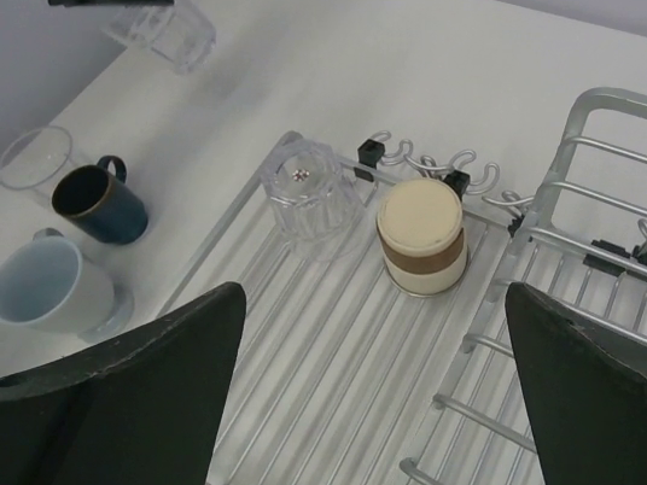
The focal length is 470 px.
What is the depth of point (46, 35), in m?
0.658
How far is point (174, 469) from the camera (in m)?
0.100
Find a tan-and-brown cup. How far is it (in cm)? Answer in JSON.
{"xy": [421, 237], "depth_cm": 34.7}
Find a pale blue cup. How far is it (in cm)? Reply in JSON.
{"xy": [54, 284], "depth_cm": 45.3}
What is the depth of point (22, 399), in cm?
6.1
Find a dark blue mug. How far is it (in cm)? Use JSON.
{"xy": [100, 203], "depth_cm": 46.8}
